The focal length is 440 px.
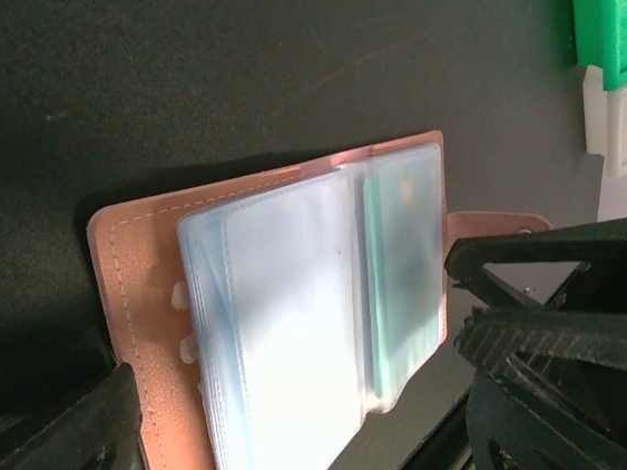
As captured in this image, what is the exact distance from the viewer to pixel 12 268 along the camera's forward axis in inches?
3.03

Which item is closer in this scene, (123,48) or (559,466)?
(559,466)

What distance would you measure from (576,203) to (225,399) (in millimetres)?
476

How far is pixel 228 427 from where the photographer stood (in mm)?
107

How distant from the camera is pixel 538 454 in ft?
0.223

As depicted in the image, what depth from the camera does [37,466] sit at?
0.059 metres

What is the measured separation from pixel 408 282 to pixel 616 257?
8.3 cm

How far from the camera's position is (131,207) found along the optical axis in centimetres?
9.0

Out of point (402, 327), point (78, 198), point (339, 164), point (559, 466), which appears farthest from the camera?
point (402, 327)

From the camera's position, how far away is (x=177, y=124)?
10.0 centimetres

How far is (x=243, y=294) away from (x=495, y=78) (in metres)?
0.210

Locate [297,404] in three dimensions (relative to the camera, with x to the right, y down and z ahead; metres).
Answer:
(-0.005, 0.049, 0.126)

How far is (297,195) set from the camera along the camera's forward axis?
0.387ft

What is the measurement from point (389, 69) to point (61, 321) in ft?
0.447

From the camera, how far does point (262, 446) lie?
0.117 meters

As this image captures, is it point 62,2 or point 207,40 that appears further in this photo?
point 207,40

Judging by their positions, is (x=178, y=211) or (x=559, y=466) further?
(x=178, y=211)

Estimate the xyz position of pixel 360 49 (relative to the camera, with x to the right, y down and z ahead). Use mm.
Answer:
(16, -63, 149)

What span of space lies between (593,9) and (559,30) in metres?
0.030

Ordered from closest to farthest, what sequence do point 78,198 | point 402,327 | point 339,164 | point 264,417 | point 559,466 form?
point 559,466, point 78,198, point 264,417, point 339,164, point 402,327

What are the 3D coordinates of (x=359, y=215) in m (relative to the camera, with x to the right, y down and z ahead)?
(0.015, -0.006, 0.141)

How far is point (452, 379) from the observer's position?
252mm

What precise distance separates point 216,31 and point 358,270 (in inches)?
3.19
